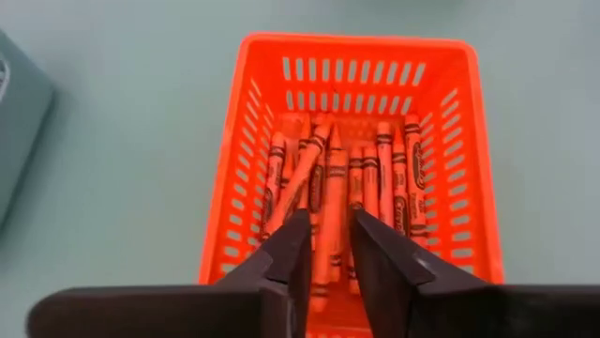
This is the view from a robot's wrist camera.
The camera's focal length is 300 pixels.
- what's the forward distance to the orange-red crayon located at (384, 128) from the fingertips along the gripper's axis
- 9.3 cm
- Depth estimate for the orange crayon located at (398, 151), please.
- 18.6 cm
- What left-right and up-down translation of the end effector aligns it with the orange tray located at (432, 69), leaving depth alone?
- Right 5.8 cm, up 5.2 cm
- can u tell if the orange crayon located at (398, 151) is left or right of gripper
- Right
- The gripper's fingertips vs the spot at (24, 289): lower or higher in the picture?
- Higher
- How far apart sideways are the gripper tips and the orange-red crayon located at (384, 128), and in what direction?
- Right 4.1 cm
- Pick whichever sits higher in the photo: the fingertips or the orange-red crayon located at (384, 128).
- The orange-red crayon located at (384, 128)
